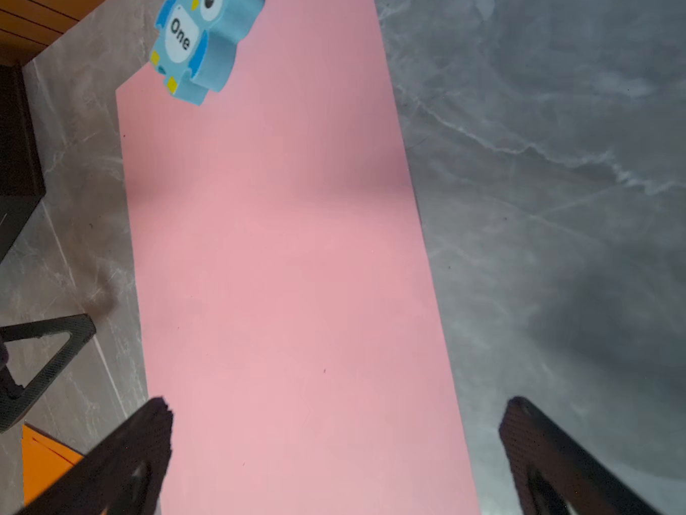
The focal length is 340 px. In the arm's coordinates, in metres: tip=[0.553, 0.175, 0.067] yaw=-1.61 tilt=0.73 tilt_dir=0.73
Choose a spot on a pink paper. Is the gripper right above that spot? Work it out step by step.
Pink paper: pixel (281, 268)
Going straight down, the gripper lands at: (406, 360)
Gap right in the picture ~ -0.066 m
Gap up in the picture ~ 0.031 m
Picture right, in the arm's axes = (cos(yaw), sin(yaw)) = (cos(-1.61), sin(-1.61)) = (-0.039, -0.999)
Picture up, in the arm's axes = (-sin(yaw), cos(yaw)) = (0.999, -0.039)
Move = gap right * picture right + gap up * picture up = -0.066 * (-0.039, -0.999) + 0.031 * (0.999, -0.039) = (0.034, 0.065) m
Target = tip + move = (0.553, 0.175) + (0.034, 0.065) = (0.587, 0.240) m
Distance to move = sqrt(0.034**2 + 0.065**2) = 0.073 m
Lined up (within 0.02 m)? 0.073 >= 0.02, so no
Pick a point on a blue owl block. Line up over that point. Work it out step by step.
Blue owl block: pixel (201, 15)
Going straight down, the gripper lands at: (406, 360)
Gap right in the picture ~ -0.104 m
Gap up in the picture ~ 0.155 m
Picture right, in the arm's axes = (cos(yaw), sin(yaw)) = (cos(-1.61), sin(-1.61)) = (-0.039, -0.999)
Picture up, in the arm's axes = (-sin(yaw), cos(yaw)) = (0.999, -0.039)
Move = gap right * picture right + gap up * picture up = -0.104 * (-0.039, -0.999) + 0.155 * (0.999, -0.039) = (0.159, 0.098) m
Target = tip + move = (0.553, 0.175) + (0.159, 0.098) = (0.712, 0.273) m
Distance to move = sqrt(0.159**2 + 0.098**2) = 0.187 m
Lined up before moving (within 0.02 m)? 0.187 >= 0.02, so no
